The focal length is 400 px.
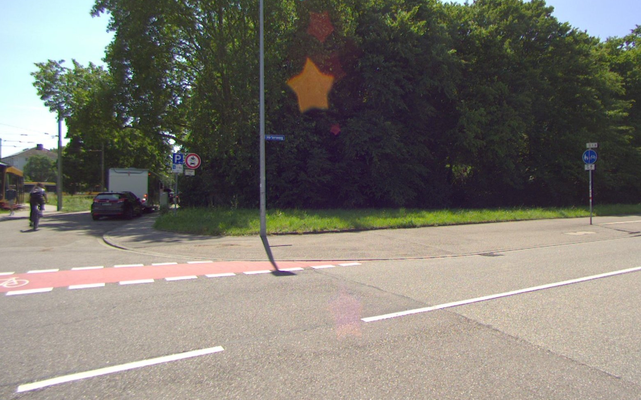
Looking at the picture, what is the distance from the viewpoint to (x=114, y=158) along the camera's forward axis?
225 feet

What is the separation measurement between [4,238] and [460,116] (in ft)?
76.1

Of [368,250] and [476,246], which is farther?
[476,246]

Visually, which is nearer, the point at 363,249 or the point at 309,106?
the point at 363,249

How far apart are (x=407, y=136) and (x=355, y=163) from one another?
264 inches

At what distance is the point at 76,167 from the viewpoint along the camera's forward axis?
68.7 metres

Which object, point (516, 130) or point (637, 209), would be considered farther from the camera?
point (516, 130)

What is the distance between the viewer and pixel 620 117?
37.0 m

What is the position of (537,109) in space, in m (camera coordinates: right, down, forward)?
(17.77, -7.09, 31.82)

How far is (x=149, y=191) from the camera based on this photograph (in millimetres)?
31443

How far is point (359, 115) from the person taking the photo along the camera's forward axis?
2609cm

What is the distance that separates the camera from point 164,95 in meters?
31.2

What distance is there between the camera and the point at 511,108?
84.3ft

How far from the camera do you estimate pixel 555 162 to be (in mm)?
28503

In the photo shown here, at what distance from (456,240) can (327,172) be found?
14.3m

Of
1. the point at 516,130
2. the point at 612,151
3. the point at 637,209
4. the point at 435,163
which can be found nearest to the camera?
the point at 637,209

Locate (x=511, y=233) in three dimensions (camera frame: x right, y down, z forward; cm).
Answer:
(644, 109, 1328)

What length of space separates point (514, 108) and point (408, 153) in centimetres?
732

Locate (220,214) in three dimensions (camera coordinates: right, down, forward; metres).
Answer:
(-4.01, 0.57, 16.56)

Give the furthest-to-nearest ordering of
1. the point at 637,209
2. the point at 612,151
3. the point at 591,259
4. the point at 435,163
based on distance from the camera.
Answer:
1. the point at 612,151
2. the point at 435,163
3. the point at 637,209
4. the point at 591,259

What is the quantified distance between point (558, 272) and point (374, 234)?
5963mm

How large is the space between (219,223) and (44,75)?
21153 mm

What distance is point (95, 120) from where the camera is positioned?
27635 mm
